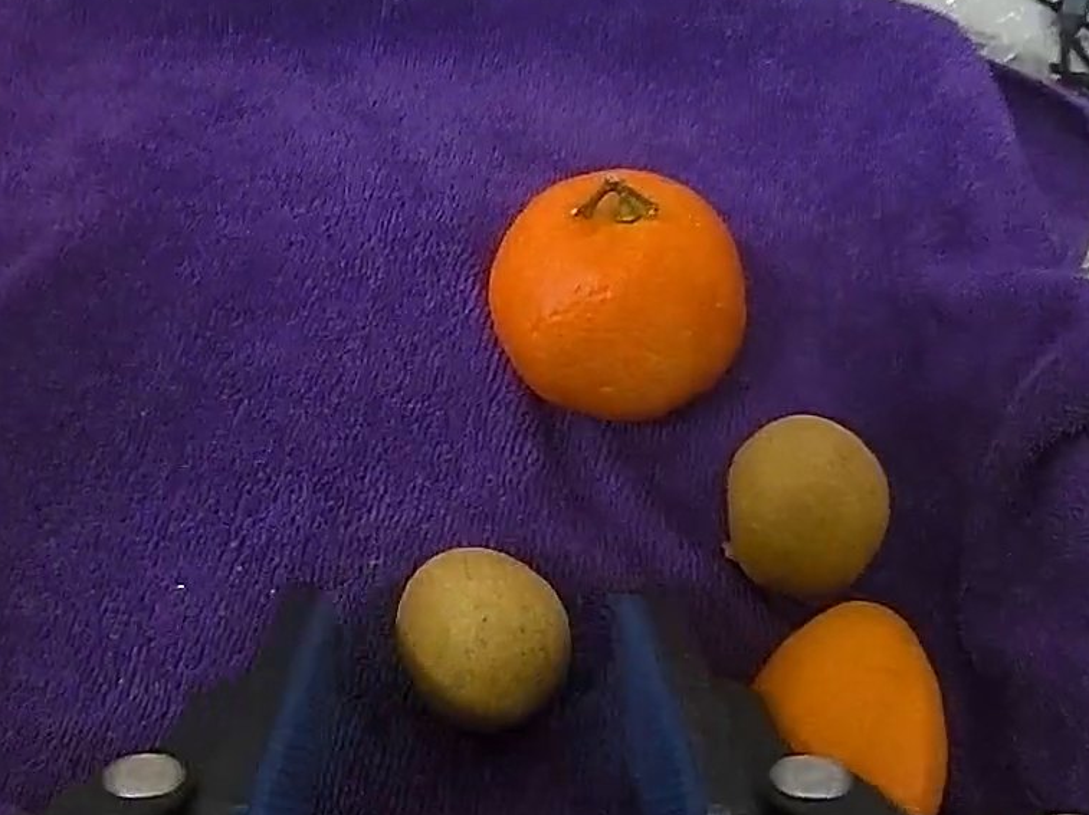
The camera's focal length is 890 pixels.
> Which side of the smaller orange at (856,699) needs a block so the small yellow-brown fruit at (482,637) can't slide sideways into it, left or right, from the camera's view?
Left.
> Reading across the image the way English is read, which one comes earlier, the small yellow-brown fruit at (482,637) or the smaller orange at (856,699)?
The small yellow-brown fruit.
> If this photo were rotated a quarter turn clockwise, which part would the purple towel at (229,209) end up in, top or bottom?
Top.
